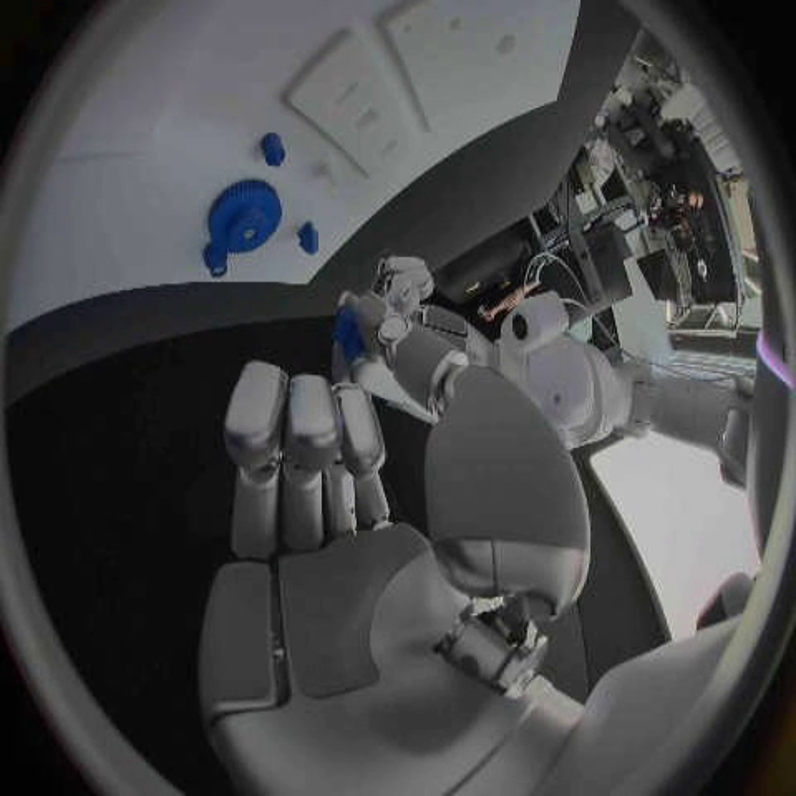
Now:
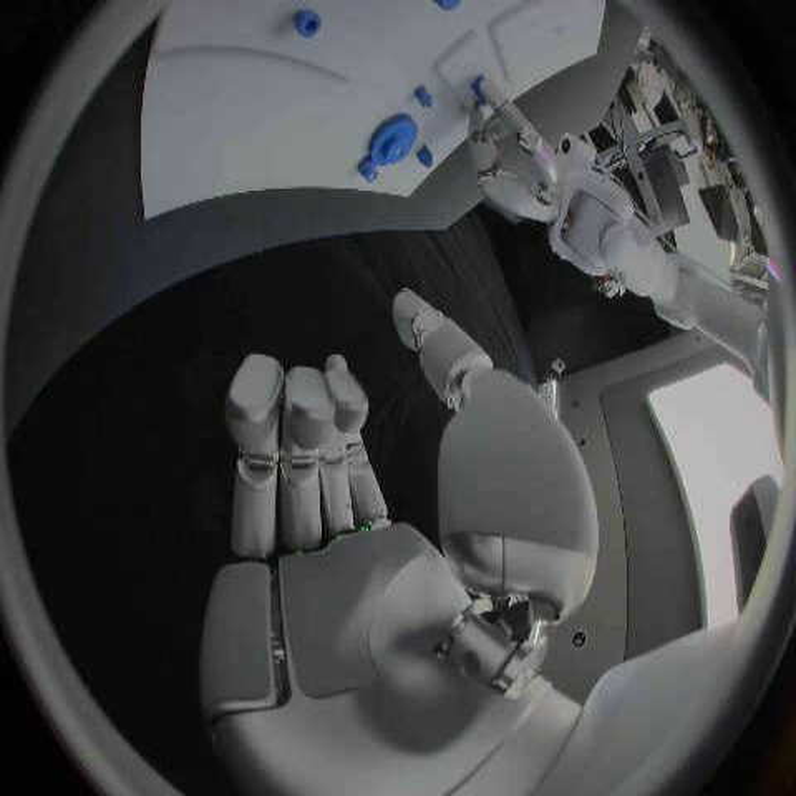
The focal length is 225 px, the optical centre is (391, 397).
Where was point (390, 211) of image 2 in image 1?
[289, 299]
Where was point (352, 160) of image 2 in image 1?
[194, 248]
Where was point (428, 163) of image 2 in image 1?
[310, 248]
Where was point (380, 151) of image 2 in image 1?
[223, 234]
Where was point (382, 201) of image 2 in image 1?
[271, 290]
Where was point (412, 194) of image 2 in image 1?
[314, 280]
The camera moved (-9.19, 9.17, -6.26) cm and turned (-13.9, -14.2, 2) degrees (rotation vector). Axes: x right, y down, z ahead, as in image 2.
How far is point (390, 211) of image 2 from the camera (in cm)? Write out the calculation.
Same point in image 1: (289, 299)
Lens distortion: too large to triangulate
Depth ≈ 39.8 cm
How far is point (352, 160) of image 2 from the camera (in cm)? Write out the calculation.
Same point in image 1: (194, 248)
Lens distortion: too large to triangulate
Depth ≈ 20.1 cm
